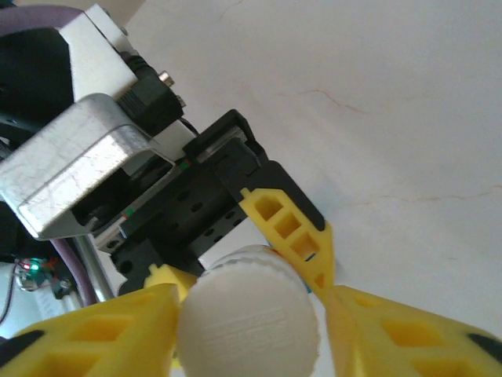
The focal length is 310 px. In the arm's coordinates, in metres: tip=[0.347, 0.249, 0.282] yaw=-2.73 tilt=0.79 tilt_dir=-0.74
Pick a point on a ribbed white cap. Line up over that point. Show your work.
Ribbed white cap: at (248, 322)
Where the gripper would land: (253, 298)
Offset right in the image ≈ 0.001 m
Offset up in the image ≈ -0.005 m
Image right, in the arm's axes = (cos(yaw), sin(yaw)) = (cos(-2.73), sin(-2.73)) = (-0.916, -0.400)
Image up, in the arm's axes = (-sin(yaw), cos(yaw)) = (0.400, -0.916)
Move = offset right × image right + offset up × image up = 0.001 × (-0.916, -0.400) + (-0.005) × (0.400, -0.916) = (-0.003, 0.004) m
New position = tip + move = (0.347, 0.249) + (-0.003, 0.004) = (0.344, 0.253) m
Length of the move = √((-0.003)² + 0.004²) = 0.005 m
Lined up already (within 0.02 m)? 0.005 < 0.02, so yes
